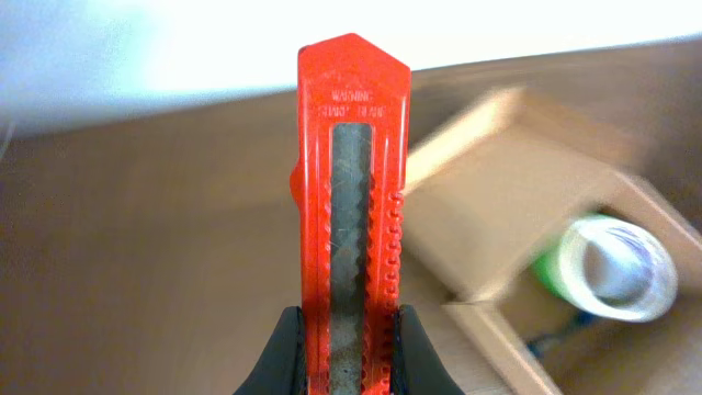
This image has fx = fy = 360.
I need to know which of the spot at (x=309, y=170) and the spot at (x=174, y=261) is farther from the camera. My answer is the spot at (x=174, y=261).
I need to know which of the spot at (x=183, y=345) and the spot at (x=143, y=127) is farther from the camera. My answer is the spot at (x=143, y=127).
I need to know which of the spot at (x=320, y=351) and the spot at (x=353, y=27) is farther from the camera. My answer is the spot at (x=353, y=27).
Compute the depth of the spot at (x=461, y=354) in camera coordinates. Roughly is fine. The depth is 37 cm.
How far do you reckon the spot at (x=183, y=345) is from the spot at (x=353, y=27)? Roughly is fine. That's roughly 39 cm.
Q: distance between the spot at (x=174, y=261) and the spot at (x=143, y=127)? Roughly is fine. Roughly 17 cm.
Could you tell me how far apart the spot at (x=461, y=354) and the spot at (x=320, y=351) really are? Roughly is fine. Roughly 33 cm.
